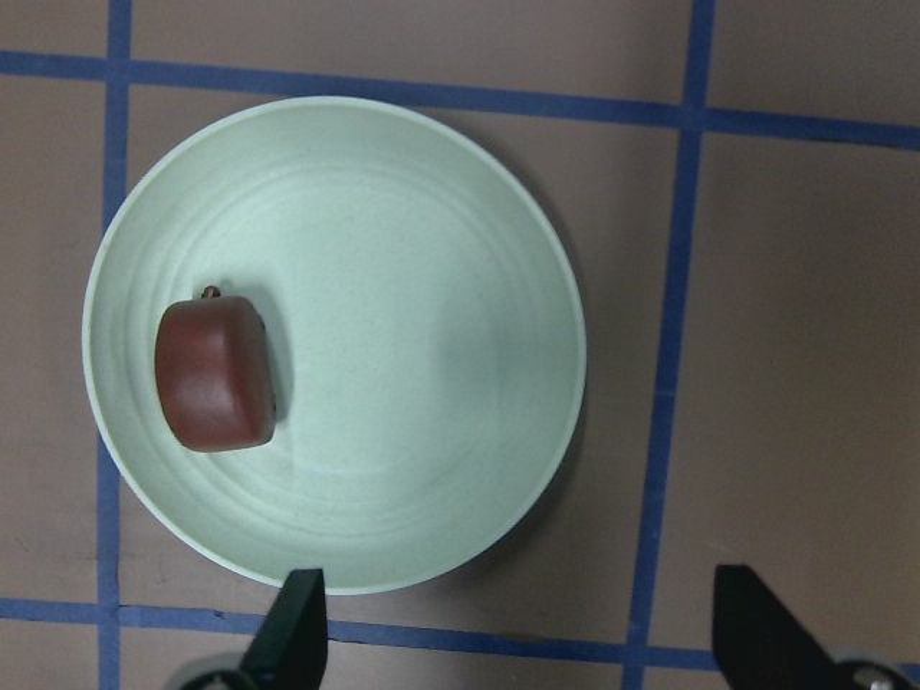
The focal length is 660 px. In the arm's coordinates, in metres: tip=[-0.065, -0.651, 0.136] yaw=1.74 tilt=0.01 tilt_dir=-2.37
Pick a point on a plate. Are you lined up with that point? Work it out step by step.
Plate: at (404, 272)
Spot straight below the gripper: (495, 454)
Error right in the image ≈ -0.037 m
Error up in the image ≈ 0.077 m
Image right, in the arm's axes = (cos(yaw), sin(yaw)) = (cos(1.74), sin(1.74)) = (-0.168, 0.986)
Image up, in the arm's axes = (-sin(yaw), cos(yaw)) = (-0.986, -0.168)
Move = error right * image right + error up * image up = -0.037 * (-0.168, 0.986) + 0.077 * (-0.986, -0.168) = (-0.070, -0.049) m
Target = tip + move = (-0.065, -0.651) + (-0.070, -0.049) = (-0.135, -0.700) m
Length of the move = sqrt((-0.070)^2 + (-0.049)^2) = 0.085 m
Lined up (within 0.02 m)? 0.085 >= 0.02, so no
